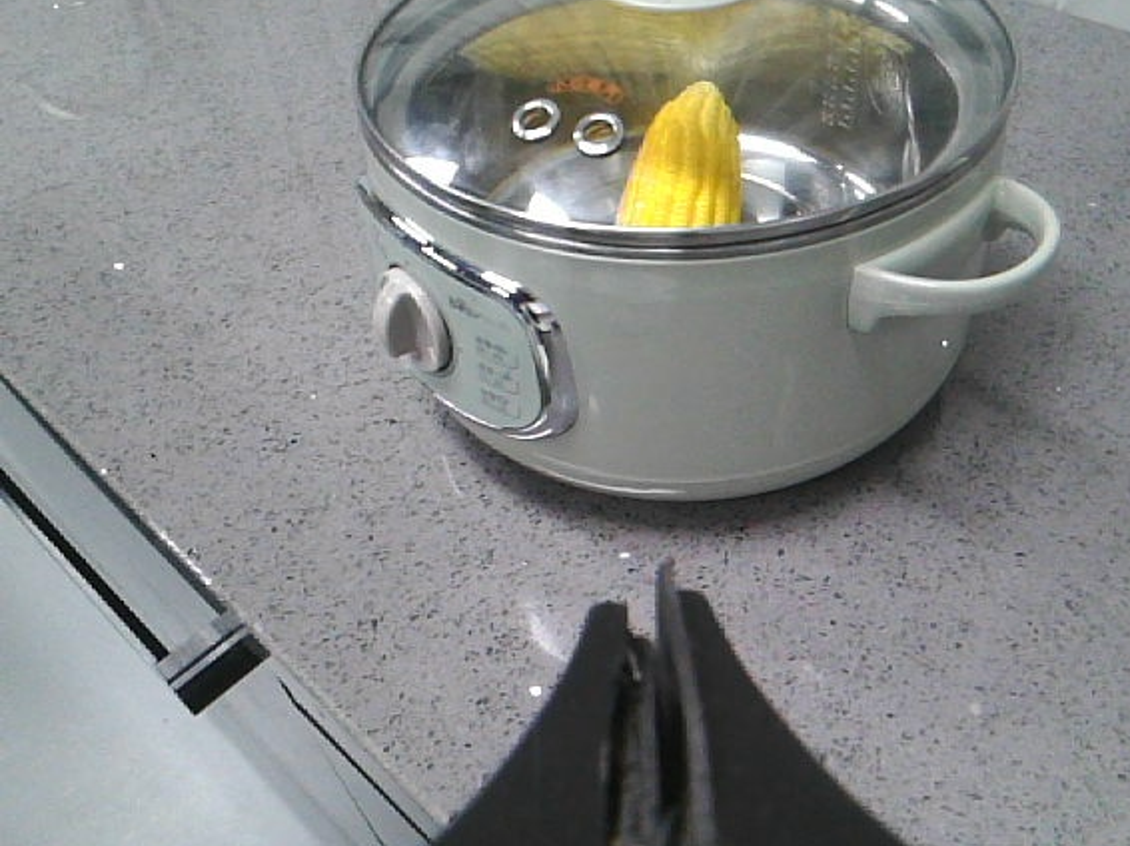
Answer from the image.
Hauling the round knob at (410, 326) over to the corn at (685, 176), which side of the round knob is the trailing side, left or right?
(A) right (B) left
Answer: (B) left
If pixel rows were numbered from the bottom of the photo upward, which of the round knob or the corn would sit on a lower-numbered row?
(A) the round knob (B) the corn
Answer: (A) the round knob
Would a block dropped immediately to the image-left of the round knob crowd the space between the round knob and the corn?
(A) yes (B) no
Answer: (B) no
